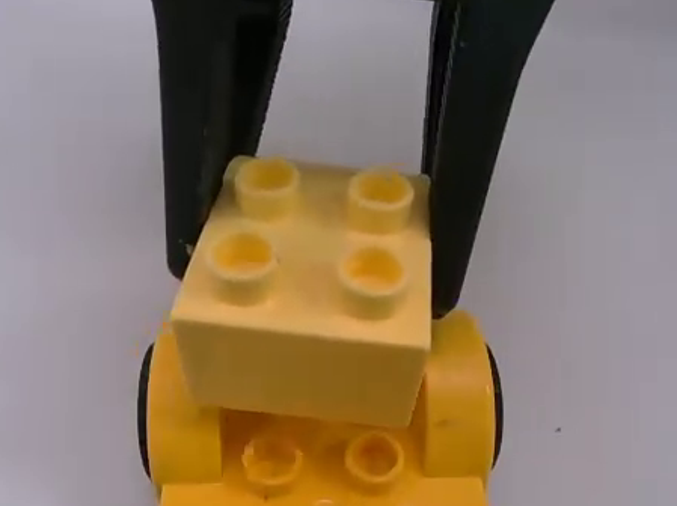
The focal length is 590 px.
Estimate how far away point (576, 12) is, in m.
0.284
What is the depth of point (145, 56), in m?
0.236
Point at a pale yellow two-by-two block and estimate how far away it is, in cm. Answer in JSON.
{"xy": [303, 285], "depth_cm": 7.8}
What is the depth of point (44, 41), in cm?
24.2
